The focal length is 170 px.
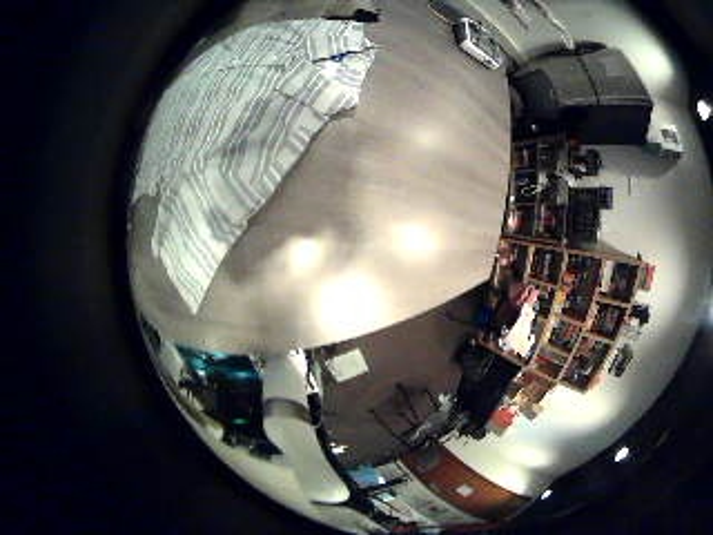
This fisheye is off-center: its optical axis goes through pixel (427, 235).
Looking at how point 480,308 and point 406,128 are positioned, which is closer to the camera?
point 406,128

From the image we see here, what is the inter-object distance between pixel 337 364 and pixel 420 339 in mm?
747

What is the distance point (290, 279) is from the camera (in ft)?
0.621

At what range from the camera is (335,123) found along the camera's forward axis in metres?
0.195

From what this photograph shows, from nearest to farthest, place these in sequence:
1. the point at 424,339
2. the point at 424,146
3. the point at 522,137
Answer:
the point at 424,146, the point at 424,339, the point at 522,137

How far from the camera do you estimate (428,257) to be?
331 mm

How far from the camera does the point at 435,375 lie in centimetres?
161.5

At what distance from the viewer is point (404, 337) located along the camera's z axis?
4.202ft

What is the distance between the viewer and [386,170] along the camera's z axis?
255mm

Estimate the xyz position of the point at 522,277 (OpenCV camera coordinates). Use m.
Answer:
(1.211, 0.535, 1.929)

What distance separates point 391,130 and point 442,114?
133 mm

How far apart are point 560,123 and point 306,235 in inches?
87.36

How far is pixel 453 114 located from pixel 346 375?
163.2 cm

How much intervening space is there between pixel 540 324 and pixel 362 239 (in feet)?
7.458

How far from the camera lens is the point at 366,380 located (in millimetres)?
1090

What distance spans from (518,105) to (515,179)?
896mm

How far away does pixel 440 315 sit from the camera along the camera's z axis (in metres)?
1.504

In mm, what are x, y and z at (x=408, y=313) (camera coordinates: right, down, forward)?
(-38, 157, 319)

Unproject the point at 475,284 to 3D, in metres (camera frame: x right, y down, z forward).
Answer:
(0.133, 0.135, 0.445)

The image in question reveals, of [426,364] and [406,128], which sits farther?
[426,364]

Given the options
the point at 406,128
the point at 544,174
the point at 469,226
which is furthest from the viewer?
the point at 544,174

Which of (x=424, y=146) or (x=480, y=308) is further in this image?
(x=480, y=308)

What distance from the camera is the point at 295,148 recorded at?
15.9cm
